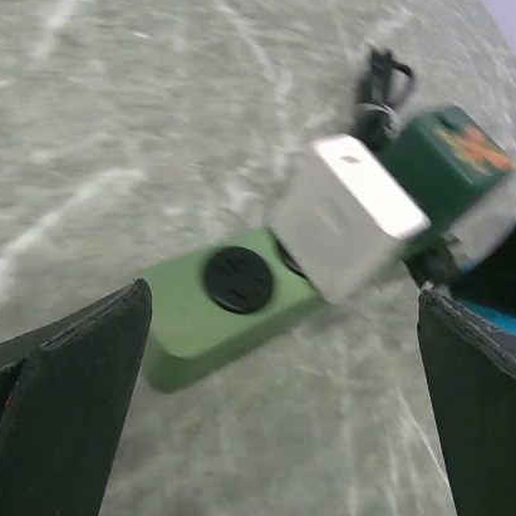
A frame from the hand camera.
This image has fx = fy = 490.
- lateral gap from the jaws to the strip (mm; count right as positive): -25
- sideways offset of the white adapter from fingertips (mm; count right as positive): 25
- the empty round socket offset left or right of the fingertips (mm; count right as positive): -24
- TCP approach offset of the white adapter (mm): 61
